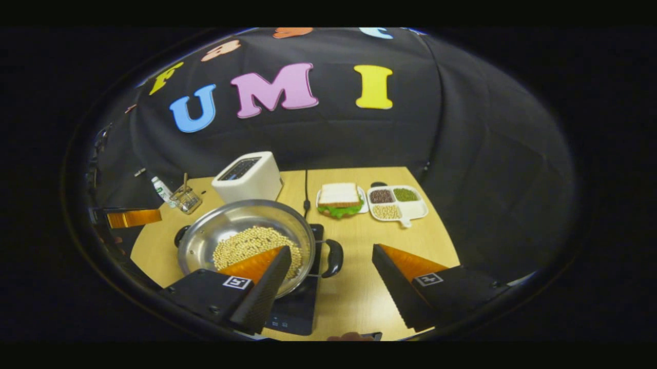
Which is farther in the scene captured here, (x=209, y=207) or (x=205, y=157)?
(x=205, y=157)

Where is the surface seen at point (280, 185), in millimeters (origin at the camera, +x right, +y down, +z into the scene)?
(-158, -41, 492)

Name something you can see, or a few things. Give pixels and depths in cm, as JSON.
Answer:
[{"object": "sandwich", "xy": [339, 197], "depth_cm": 36.4}, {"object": "sectioned dish", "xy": [398, 202], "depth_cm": 37.7}]

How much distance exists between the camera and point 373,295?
20.4 centimetres

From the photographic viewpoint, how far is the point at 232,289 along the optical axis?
0.054m

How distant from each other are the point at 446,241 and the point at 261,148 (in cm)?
77.8

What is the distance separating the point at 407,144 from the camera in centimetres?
61.0

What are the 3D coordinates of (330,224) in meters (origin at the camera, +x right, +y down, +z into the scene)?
(0.003, 0.072, 0.357)

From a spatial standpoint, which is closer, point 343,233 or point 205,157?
point 343,233

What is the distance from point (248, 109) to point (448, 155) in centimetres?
97.1

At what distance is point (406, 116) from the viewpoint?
0.508m

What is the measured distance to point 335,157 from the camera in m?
0.669

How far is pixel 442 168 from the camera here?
25.06 inches

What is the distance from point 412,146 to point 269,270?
0.758 meters

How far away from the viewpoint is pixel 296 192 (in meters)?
0.481

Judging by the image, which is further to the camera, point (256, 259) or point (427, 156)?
point (427, 156)

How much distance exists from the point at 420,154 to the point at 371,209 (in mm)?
522

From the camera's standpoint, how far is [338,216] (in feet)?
1.159
